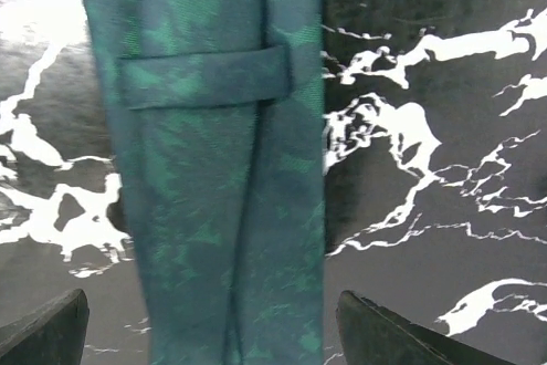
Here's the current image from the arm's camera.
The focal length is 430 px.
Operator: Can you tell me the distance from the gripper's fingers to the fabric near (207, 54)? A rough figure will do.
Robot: Distance from the fingertips to the fabric near (207, 54): 77mm.
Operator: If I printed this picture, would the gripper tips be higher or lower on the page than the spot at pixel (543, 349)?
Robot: In the picture, the gripper tips appear higher than the spot at pixel (543, 349).
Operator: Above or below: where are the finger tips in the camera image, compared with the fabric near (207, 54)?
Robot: In the camera image, the finger tips are below the fabric near (207, 54).
